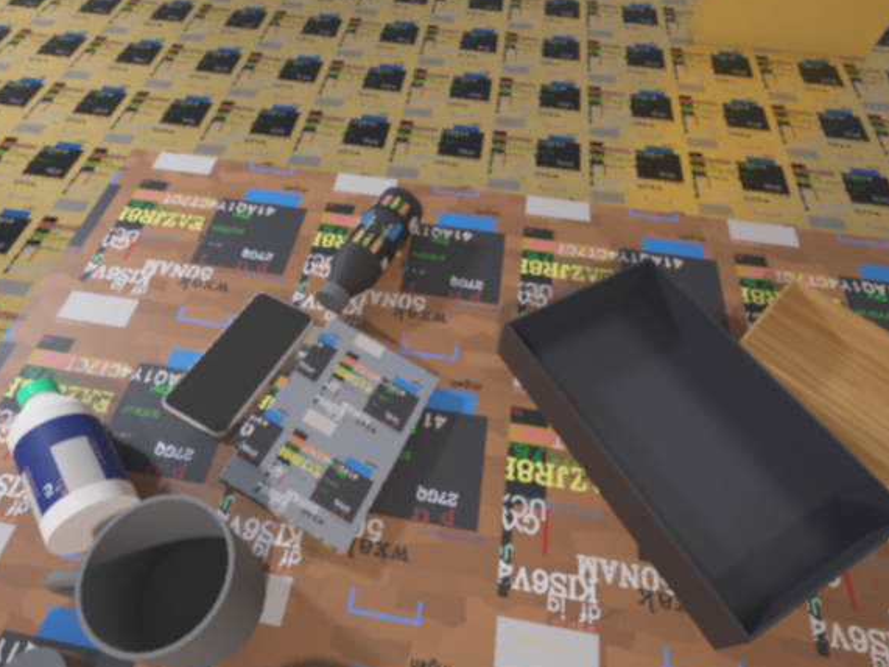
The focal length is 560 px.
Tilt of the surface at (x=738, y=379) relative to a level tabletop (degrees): 90
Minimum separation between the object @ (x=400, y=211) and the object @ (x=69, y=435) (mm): 208
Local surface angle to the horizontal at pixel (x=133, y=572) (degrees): 90
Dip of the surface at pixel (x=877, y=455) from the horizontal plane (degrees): 90
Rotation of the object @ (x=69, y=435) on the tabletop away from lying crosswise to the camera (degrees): 51
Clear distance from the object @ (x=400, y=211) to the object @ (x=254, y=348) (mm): 13
